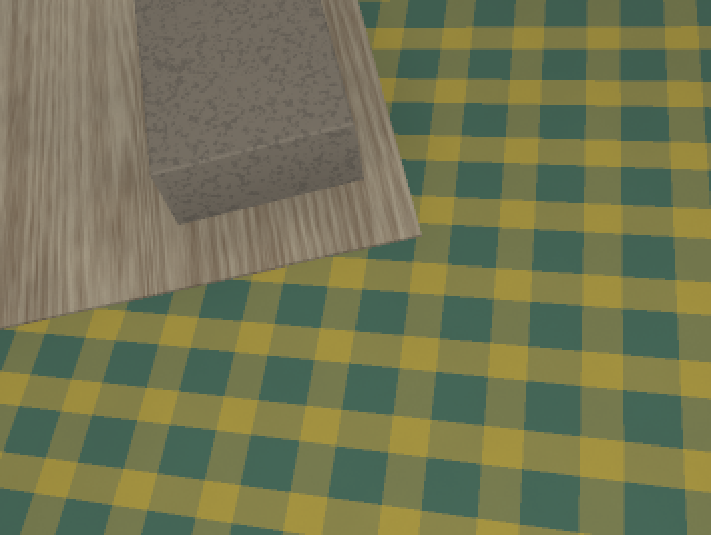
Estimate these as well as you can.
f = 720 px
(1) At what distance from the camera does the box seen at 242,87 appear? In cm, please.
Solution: 27.4 cm.
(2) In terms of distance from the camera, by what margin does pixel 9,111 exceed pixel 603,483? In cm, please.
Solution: 10.9 cm.
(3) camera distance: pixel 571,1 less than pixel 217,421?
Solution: No.
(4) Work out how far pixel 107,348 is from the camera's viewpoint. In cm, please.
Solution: 26.2 cm.
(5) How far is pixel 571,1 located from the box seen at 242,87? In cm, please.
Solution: 15.1 cm.
